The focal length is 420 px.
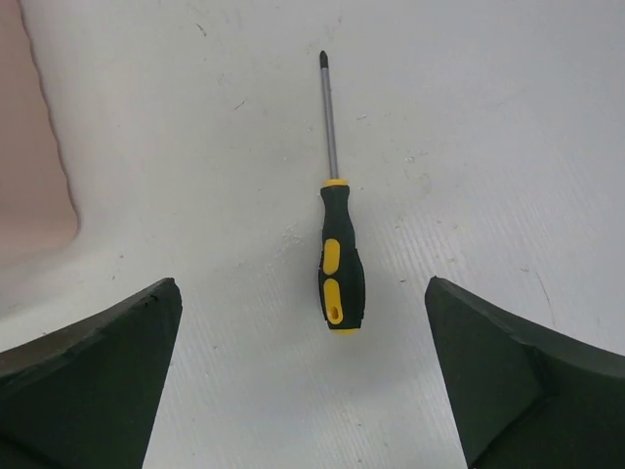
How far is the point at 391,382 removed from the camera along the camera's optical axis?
0.287 metres

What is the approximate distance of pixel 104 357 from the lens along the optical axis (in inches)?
3.70

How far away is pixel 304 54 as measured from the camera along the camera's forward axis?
31.1cm

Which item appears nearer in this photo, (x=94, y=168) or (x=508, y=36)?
(x=508, y=36)

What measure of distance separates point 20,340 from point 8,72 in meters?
0.197

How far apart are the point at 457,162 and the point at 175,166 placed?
20.5 centimetres

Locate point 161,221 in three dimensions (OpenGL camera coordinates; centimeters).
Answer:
(-11.3, 1.0, -31.4)

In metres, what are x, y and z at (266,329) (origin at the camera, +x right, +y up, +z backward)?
(-0.033, -0.068, -0.299)

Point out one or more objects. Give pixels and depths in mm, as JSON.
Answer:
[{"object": "screwdriver", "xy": [341, 265], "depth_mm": 273}]

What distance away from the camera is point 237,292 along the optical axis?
11.95 inches

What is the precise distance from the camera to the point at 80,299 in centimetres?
31.7

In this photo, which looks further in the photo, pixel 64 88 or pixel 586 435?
pixel 64 88

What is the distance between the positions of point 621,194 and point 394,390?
0.655ft

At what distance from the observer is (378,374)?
11.35 inches

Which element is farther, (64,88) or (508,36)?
(64,88)

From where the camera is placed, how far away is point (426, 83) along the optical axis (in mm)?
299

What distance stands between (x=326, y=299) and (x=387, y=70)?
16.8cm

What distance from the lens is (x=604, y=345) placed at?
0.273 metres
